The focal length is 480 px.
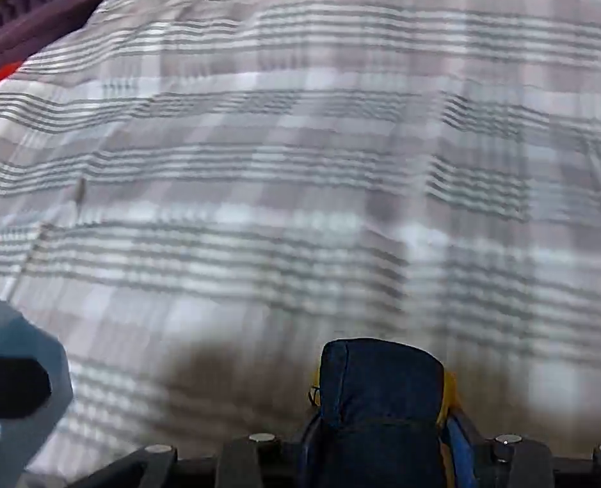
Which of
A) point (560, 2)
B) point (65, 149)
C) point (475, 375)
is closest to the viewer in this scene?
point (475, 375)

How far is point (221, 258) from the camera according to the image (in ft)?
0.950

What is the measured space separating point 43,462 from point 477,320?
255mm

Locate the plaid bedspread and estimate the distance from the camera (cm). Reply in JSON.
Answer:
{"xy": [408, 168], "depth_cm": 32.6}

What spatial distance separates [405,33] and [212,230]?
24.0 cm

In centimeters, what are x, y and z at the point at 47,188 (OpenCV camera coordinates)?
(-24.9, -5.9, 42.0)

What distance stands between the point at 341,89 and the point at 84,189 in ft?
0.791

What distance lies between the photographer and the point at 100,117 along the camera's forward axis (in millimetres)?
486

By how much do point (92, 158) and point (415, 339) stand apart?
35.3 cm

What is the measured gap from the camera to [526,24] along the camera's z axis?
1.150ft

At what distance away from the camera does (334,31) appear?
0.401 metres

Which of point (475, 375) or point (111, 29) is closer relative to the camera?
point (475, 375)

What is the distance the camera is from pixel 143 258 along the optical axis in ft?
1.002

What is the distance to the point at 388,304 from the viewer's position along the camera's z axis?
0.807 feet

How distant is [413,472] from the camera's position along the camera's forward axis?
9.9 centimetres

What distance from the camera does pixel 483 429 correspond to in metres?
0.189

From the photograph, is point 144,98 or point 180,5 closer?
point 144,98

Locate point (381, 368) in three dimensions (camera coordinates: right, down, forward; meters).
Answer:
(0.021, 0.032, 0.120)
